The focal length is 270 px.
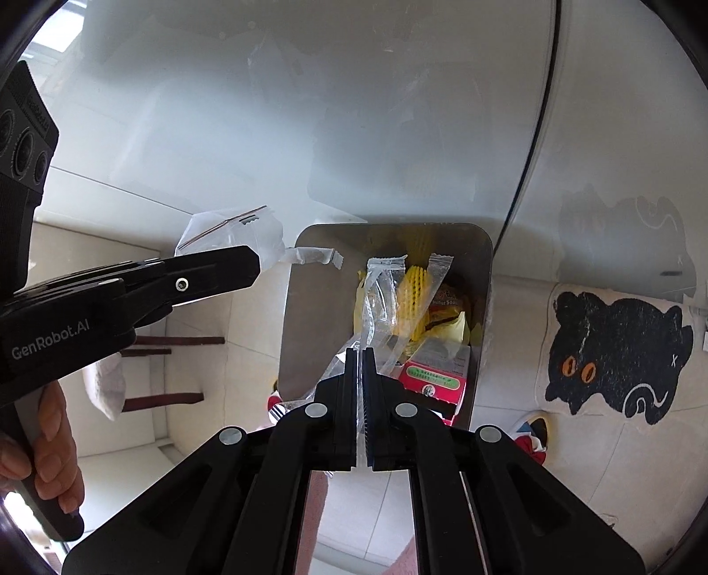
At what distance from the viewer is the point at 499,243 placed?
272 mm

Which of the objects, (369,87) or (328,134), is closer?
(369,87)

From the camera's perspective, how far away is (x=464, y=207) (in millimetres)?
199

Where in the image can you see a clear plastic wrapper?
(379, 301)

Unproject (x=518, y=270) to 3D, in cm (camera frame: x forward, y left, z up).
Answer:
(41.4, -28.9, 3.5)

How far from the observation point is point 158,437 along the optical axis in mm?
923

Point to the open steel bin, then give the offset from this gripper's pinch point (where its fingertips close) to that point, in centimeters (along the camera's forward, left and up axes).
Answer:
[310,310], offset (16.4, 4.8, 1.5)

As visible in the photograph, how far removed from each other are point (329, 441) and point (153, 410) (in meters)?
1.354

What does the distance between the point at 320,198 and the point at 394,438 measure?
0.211 m

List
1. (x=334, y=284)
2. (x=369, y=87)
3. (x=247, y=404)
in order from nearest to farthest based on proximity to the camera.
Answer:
(x=369, y=87) → (x=334, y=284) → (x=247, y=404)

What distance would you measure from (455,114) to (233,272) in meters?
0.118

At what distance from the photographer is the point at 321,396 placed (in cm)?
9.0

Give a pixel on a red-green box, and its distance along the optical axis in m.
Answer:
(436, 381), 0.219 m

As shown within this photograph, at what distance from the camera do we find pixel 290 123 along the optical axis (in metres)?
0.122

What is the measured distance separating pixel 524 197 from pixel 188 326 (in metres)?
1.092

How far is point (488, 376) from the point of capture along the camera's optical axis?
50.8cm

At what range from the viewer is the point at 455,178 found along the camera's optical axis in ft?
0.514

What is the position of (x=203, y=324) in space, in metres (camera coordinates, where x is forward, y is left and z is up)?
(0.872, 0.541, -0.122)

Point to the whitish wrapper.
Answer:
(235, 235)

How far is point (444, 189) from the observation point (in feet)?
0.579

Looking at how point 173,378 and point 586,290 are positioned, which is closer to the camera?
point 586,290

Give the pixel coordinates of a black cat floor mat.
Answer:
(620, 350)
